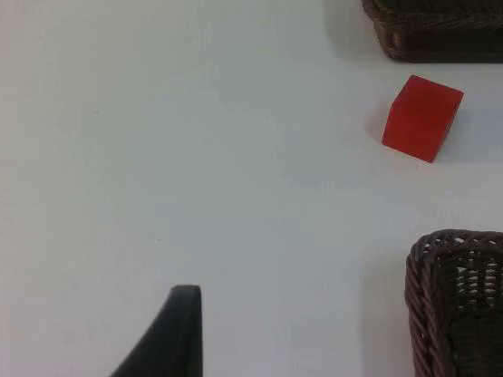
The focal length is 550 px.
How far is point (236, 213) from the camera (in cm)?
48.5
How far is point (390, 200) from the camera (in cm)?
48.6
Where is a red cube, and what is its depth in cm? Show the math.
Location: (423, 110)
Edge pixels: (406, 152), (434, 83)
Size in the image = √((434 - 406)² + (152 - 83)²) = 74 px
Physical size ≈ 6.7 cm
Depth = focal length · physical size / size in the image = 550 · 6.7 / 74 = 49.8 cm
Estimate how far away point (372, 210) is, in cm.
47.9
